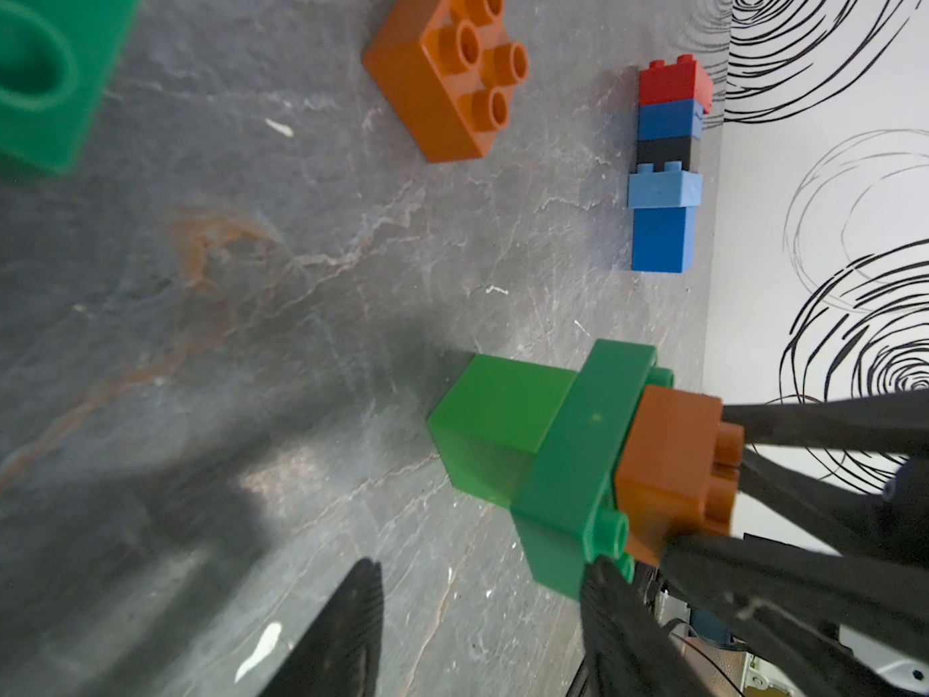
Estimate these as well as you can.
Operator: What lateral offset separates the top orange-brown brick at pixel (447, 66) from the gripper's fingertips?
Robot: Close to 0.8 cm to the left.
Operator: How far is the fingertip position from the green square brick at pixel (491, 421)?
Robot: About 4.2 cm straight-line.
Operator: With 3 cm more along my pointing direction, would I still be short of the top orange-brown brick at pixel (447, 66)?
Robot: Yes.
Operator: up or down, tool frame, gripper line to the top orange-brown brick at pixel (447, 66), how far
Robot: 9.0 cm up in the tool frame.
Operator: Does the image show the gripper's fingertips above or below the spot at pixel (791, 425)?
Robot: The gripper's fingertips appear below the spot at pixel (791, 425) in the image.
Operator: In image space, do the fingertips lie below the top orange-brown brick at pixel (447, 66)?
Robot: Yes.
